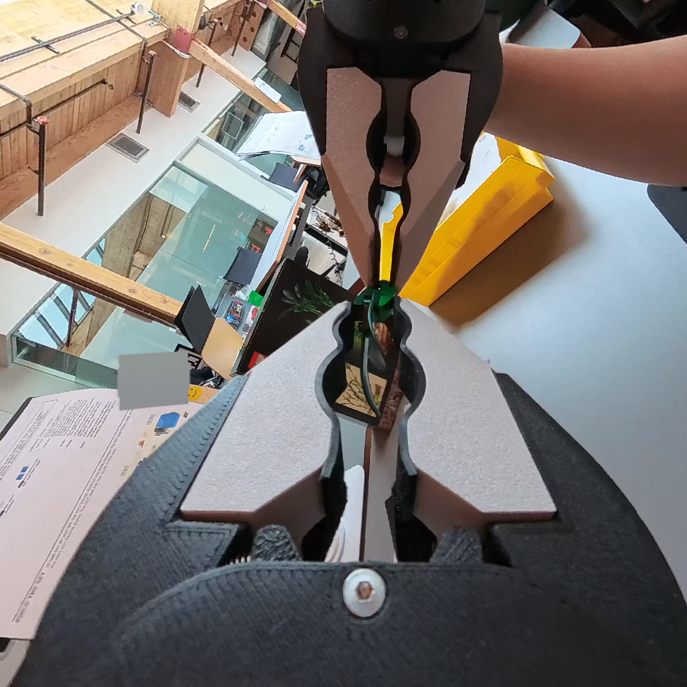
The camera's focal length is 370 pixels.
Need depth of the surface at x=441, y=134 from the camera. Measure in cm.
roughly 15.4 cm
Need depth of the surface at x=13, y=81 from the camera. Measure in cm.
roughly 365.0 cm
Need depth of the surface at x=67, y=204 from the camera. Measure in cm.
roughly 476.2 cm
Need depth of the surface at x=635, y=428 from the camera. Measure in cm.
roughly 28.9 cm
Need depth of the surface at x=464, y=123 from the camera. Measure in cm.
roughly 15.3 cm
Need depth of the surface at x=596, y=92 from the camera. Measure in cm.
roughly 21.8 cm
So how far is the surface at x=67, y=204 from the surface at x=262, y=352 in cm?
roughly 557.8 cm
